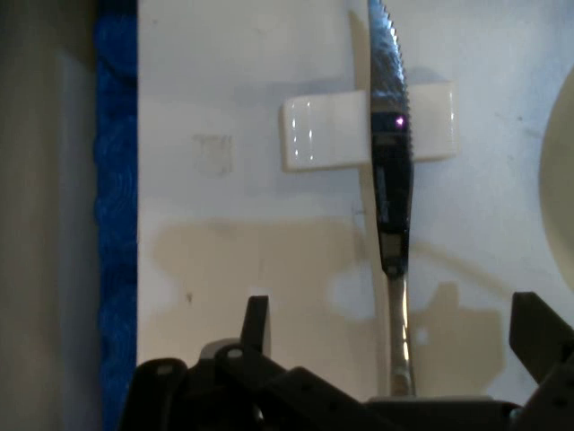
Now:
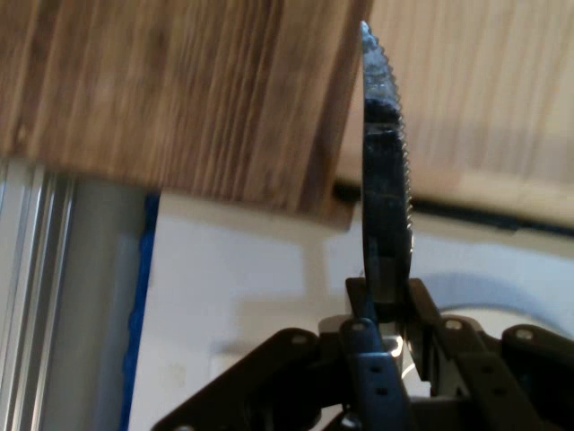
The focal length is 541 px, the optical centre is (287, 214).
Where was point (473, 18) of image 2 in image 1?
out of view
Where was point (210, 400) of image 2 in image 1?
on the gripper
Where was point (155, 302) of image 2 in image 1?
[151, 33]
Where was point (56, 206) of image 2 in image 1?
out of view
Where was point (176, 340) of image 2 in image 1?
[200, 98]
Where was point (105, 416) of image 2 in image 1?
[76, 294]
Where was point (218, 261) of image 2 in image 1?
out of view
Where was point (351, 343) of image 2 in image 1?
on the gripper
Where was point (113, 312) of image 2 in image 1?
[65, 158]
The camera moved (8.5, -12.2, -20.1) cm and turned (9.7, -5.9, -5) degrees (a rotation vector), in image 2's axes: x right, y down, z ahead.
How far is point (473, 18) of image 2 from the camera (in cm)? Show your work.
Match in image 1: out of view, so can't triangulate
Depth ≈ 40.7 cm
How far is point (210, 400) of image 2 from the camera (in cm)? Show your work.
Match in image 1: it moves with the camera, so can't triangulate
Depth ≈ 10.7 cm
